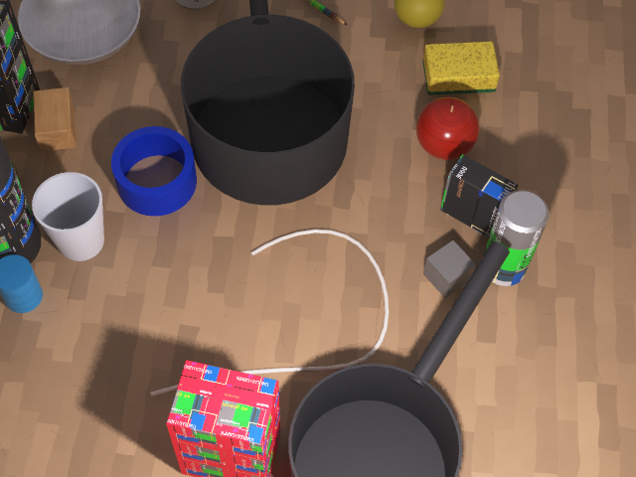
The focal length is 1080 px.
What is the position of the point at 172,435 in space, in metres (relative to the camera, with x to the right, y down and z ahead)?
(-0.138, 0.187, 1.021)

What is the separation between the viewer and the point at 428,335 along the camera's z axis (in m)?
1.22

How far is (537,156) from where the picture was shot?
1335 mm

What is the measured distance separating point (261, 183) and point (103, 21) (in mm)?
355

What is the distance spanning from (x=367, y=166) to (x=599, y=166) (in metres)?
0.29

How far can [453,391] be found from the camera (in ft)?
3.88

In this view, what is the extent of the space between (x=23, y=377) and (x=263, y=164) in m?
0.35

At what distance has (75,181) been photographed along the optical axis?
3.978 ft

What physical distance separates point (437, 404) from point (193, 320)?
0.30m

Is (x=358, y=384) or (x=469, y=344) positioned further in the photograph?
(x=469, y=344)

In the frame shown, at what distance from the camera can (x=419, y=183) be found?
131.2cm

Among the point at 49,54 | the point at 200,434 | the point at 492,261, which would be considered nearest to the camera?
the point at 200,434

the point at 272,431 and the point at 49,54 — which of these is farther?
the point at 49,54

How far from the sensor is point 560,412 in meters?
1.17

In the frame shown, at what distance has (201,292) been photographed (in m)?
1.24

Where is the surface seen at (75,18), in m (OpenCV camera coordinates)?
(-0.320, -0.290, 1.421)

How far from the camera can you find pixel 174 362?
46.97 inches

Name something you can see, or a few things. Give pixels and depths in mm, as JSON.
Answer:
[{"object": "cube", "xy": [448, 268], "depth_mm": 1212}]
